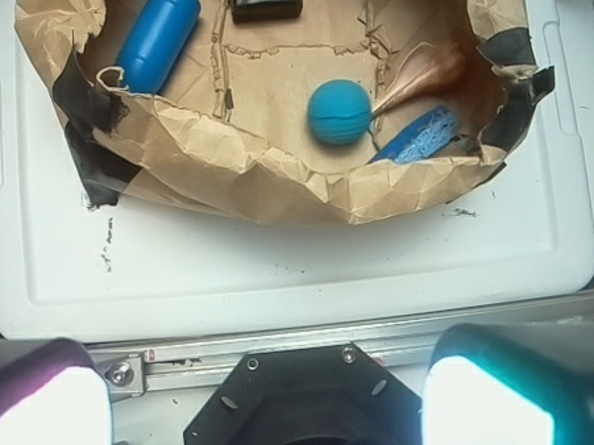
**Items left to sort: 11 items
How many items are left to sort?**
There are 11 items left to sort.

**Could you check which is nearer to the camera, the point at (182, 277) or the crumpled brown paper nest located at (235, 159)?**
The crumpled brown paper nest located at (235, 159).

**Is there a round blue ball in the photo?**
Yes, there is a round blue ball.

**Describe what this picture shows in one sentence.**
An open, crumpled brown paper bag with black patches on its edge sits on a white surface and holds several blue items and a dark object, with parts of a gripper at the bottom of the view.

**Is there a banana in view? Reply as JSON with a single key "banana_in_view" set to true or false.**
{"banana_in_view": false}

